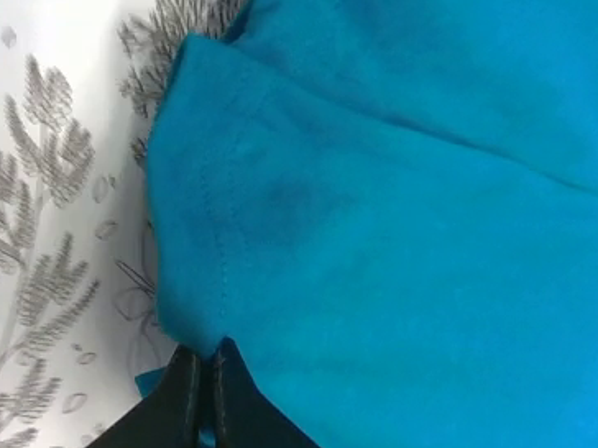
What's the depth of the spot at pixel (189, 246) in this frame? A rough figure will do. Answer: 16 centimetres.
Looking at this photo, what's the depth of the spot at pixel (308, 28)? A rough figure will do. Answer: 16 centimetres.
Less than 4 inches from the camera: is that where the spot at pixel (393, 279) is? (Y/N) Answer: N.
